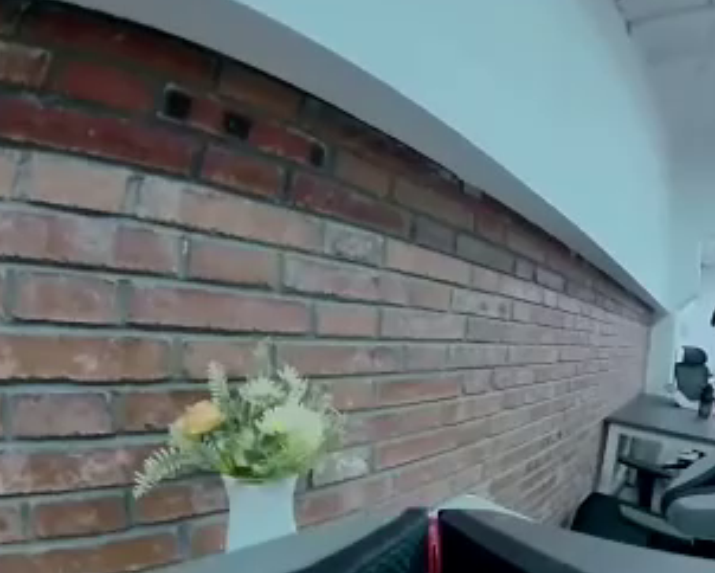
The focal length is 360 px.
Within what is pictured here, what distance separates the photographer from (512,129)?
0.583 m

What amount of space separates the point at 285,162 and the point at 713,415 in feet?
8.237

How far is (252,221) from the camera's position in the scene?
46.3 centimetres

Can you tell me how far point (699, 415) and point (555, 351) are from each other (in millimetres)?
1465

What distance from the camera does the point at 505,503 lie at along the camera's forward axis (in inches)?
33.11

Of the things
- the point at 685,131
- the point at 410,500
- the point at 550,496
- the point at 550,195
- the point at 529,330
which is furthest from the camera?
the point at 685,131

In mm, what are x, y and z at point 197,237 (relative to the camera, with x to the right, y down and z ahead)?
(-190, -60, 423)

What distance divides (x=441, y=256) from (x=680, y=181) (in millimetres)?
2765

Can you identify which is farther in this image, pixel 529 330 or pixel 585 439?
pixel 585 439

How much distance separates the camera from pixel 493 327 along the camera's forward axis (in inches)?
31.34

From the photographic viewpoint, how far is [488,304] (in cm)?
78.0

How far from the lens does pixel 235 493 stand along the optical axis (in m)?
0.316

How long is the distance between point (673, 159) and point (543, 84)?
2507 mm

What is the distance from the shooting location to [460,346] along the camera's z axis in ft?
2.345

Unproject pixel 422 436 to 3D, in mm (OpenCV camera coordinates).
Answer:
(121, 291, 641)

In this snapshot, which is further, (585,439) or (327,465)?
(585,439)

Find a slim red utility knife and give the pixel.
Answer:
(432, 559)

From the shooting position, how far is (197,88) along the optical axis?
41.6cm
